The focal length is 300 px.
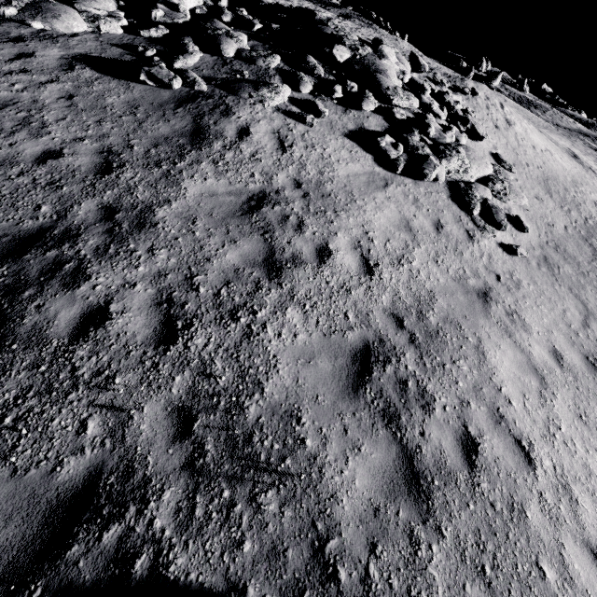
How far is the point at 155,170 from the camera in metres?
6.42

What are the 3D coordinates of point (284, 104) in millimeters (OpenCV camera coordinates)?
(-408, -5836, 9000)

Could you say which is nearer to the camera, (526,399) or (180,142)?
(526,399)

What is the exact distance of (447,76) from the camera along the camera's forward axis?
1543 centimetres

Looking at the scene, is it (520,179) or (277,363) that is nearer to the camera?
(277,363)

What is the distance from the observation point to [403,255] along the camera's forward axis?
714cm

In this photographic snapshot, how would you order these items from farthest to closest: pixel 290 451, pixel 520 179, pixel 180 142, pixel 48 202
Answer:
pixel 520 179
pixel 180 142
pixel 48 202
pixel 290 451

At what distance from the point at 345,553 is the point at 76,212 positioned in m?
6.65

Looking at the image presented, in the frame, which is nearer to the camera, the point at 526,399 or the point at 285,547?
the point at 285,547

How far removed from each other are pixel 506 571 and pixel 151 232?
7091mm

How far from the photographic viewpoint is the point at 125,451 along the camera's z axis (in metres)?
3.45

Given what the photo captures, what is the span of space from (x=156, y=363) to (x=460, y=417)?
4735mm

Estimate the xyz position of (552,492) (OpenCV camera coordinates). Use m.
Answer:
(3.80, 2.89, 4.46)

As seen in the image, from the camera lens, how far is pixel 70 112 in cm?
684

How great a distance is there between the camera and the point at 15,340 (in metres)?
3.88

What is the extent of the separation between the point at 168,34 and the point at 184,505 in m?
13.1

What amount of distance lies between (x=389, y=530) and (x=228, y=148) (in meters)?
7.94

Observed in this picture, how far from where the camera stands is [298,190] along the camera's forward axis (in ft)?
24.0

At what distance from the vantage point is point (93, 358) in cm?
397

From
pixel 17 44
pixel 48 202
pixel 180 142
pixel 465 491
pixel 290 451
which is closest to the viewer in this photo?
pixel 290 451

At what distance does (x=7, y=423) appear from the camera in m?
3.36

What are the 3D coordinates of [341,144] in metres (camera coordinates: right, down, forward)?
(1.30, -4.63, 8.96)

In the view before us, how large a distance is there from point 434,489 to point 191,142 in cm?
826
